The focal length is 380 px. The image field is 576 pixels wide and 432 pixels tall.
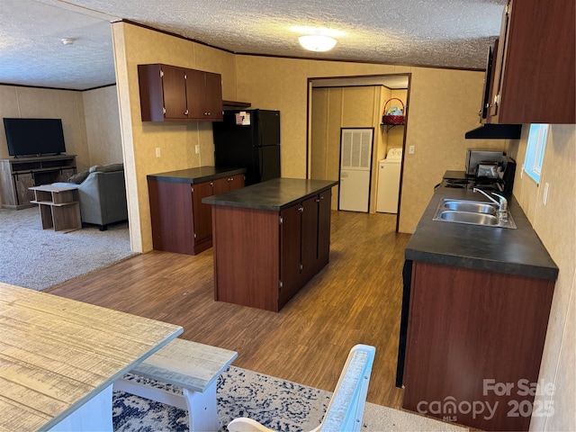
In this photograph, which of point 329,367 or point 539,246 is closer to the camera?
point 539,246

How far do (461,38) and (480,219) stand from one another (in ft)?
4.91

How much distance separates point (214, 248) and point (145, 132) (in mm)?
1961

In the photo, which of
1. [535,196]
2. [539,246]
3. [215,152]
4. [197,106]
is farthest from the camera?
[215,152]

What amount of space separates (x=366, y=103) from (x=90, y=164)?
6.52 m

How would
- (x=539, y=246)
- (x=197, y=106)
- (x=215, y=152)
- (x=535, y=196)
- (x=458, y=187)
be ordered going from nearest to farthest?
1. (x=539, y=246)
2. (x=535, y=196)
3. (x=458, y=187)
4. (x=197, y=106)
5. (x=215, y=152)

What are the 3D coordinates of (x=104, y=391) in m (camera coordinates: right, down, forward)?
(-0.74, 0.71, 1.53)

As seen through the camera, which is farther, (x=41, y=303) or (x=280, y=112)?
(x=280, y=112)

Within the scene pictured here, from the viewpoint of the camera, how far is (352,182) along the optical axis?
6.86m

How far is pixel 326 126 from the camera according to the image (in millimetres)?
6898

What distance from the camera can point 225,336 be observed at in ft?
9.00

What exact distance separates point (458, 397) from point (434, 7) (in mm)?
2227

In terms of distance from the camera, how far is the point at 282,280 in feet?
10.1

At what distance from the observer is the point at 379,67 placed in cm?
518

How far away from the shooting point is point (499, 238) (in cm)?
204

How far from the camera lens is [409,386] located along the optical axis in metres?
1.99

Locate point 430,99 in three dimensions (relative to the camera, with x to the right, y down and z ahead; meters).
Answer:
(1.86, -1.52, 4.99)

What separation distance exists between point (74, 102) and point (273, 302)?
7892 millimetres

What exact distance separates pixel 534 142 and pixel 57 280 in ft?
14.0

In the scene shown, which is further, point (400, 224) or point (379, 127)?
point (379, 127)

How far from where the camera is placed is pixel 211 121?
5.34 m

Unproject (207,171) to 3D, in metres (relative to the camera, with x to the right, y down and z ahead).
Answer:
(-1.04, -0.57, 4.93)

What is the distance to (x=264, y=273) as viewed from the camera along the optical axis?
3.08 meters
